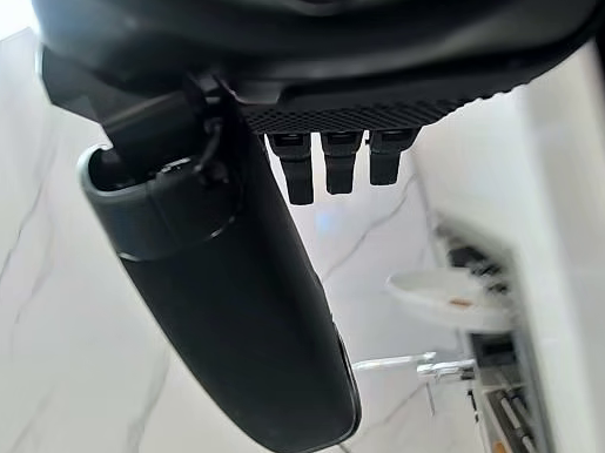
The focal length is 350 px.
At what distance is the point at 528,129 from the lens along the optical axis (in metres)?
0.23

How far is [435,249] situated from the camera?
2.429 feet

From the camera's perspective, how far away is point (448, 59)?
0.05m

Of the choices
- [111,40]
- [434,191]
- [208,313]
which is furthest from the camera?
[434,191]

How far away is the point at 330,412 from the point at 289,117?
72 millimetres

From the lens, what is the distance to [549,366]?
29.1 centimetres

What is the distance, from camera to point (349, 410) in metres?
0.10

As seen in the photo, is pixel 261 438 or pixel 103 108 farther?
pixel 261 438

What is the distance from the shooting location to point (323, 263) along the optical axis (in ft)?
2.59

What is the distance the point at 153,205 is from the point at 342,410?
0.07 metres

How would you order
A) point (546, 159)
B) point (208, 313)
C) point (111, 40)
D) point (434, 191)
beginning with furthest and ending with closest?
point (434, 191) > point (546, 159) > point (208, 313) > point (111, 40)

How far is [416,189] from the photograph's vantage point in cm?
73.2

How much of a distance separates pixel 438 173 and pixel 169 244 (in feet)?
1.86

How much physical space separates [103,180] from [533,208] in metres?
0.27

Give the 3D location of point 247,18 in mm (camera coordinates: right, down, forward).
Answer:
(-8, -29, 49)

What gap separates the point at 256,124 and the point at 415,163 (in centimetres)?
70.1

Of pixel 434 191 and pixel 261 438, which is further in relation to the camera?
pixel 434 191

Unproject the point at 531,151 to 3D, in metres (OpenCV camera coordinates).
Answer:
(0.147, -0.048, 0.231)

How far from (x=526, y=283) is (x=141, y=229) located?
32.3cm

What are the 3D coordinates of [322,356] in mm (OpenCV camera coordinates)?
(5, 30, 83)

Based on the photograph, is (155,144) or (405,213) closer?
(155,144)

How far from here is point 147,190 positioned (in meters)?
0.06

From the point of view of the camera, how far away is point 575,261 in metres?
0.22
